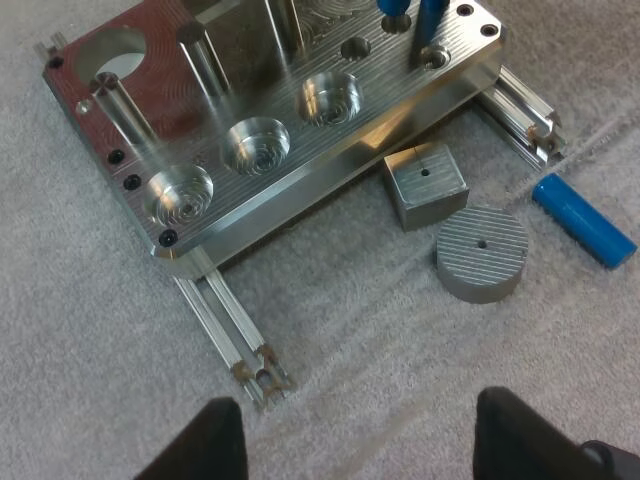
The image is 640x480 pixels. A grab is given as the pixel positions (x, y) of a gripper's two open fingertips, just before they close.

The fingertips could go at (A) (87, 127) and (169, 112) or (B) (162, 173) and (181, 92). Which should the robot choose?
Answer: A

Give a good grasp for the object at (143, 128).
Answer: [[98, 136], [156, 100]]

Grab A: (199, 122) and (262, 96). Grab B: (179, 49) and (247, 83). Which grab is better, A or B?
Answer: B

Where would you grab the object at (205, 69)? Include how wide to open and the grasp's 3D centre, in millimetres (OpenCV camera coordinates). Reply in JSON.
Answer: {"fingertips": [[176, 83], [237, 57]], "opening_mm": 39, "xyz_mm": [-74, -106, 360]}

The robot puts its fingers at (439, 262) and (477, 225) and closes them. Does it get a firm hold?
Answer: No

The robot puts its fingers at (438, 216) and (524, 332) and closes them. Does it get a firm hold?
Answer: No

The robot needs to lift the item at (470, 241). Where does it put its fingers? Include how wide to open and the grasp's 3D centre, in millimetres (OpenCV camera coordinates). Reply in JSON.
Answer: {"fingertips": [[417, 250], [541, 272]], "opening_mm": 71, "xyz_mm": [84, 6, 355]}

